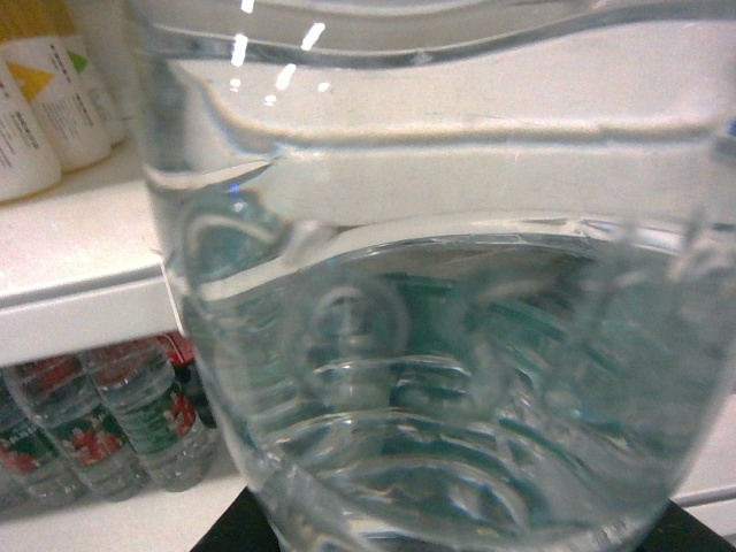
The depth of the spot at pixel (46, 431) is 37.5 centimeters.
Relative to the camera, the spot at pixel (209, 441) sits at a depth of 46.1 centimeters.
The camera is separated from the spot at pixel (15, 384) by 35.7 centimeters.
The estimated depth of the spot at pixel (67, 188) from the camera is 32.9 centimeters.
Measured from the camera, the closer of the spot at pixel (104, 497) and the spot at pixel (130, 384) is the spot at pixel (130, 384).
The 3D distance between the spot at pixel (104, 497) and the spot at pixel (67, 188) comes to 29.3 centimeters.
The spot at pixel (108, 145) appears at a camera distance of 38.3 centimeters.
